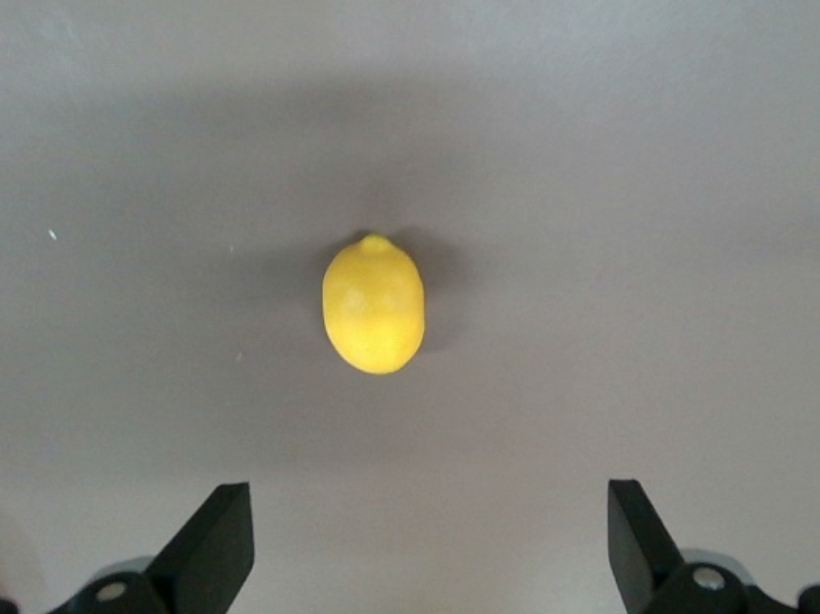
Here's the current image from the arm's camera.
Operator: The lemon closer than 0.5 meters to the fingertips? Yes or no?
Robot: yes
